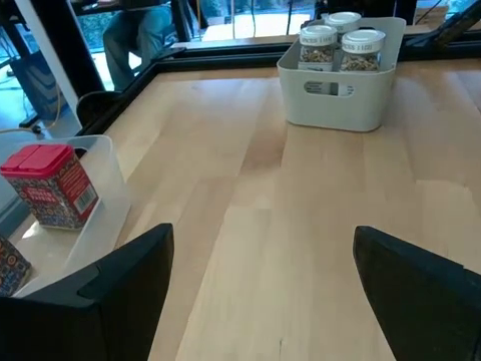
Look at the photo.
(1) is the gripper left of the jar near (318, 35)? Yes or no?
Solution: yes
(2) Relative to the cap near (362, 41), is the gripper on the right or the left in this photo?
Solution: left
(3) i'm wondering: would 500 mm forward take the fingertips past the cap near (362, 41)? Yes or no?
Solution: yes
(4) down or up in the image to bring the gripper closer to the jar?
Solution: up
